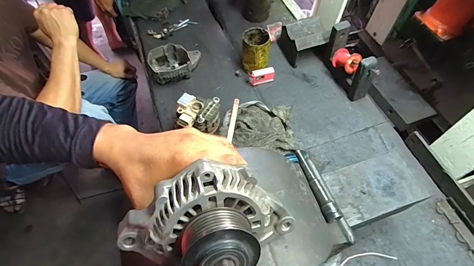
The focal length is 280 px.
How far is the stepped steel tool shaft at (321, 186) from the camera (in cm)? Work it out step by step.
Edges: (300, 150), (335, 220)
Real size ≈ 12.5 cm
Size in pixels = √((335 − 300)² + (220 − 150)²) = 78 px
Distance = focal length × real size ÷ size in pixels = 280 × 12.5 ÷ 78 = 44.9 cm
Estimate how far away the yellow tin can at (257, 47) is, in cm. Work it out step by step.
Edges: (253, 27), (251, 72)
Real size ≈ 13.1 cm
Size in pixels = √((253 − 251)² + (72 − 27)²) = 45 px
Distance = focal length × real size ÷ size in pixels = 280 × 13.1 ÷ 45 = 81.5 cm
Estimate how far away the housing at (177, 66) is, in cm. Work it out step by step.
Edges: (147, 57), (201, 57)
Real size ≈ 16.0 cm
Size in pixels = 201 − 147 = 54 px
Distance = focal length × real size ÷ size in pixels = 280 × 16.0 ÷ 54 = 83.0 cm
